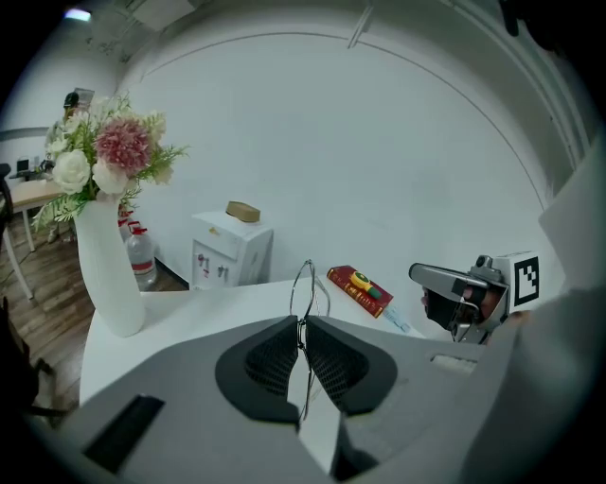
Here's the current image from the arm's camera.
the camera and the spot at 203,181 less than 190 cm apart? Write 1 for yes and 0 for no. 1
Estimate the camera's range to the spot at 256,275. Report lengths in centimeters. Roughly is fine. 82 cm
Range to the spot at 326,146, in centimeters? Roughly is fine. 64 cm
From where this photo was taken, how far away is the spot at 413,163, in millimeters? 576 mm
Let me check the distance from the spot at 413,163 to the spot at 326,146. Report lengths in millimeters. 465 mm
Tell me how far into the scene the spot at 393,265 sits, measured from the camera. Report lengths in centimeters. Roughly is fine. 74 cm
